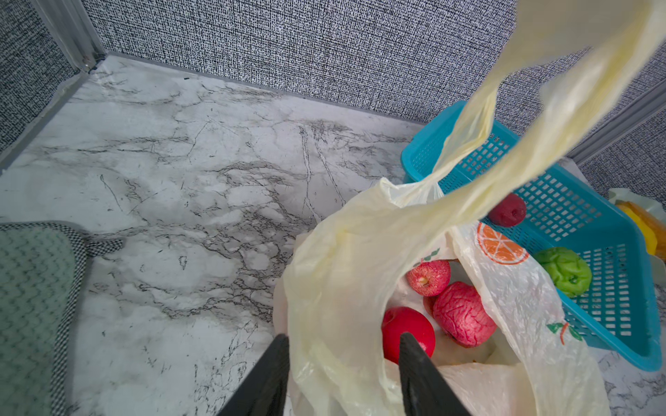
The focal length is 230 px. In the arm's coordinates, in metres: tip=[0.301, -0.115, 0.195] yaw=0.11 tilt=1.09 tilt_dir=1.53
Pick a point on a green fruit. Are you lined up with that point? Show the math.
Green fruit: at (564, 271)
Where the gripper would land if lowered vertically: (291, 366)
Error right in the picture ≈ 0.398 m
Error up in the picture ≈ 0.120 m
Picture right, in the arm's axes = (cos(yaw), sin(yaw)) = (cos(0.11), sin(0.11)) = (0.994, 0.110)
Picture up, in the arm's axes = (-sin(yaw), cos(yaw)) = (-0.110, 0.994)
Move = error right × picture right + error up × picture up = 0.398 × (0.994, 0.110) + 0.120 × (-0.110, 0.994) = (0.382, 0.163) m
New position = tip + move = (0.301, -0.115) + (0.382, 0.163) = (0.683, 0.048) m
Length of the move = √(0.382² + 0.163²) = 0.415 m
Lined up (within 0.02 m)? 0.415 ≥ 0.02, so no
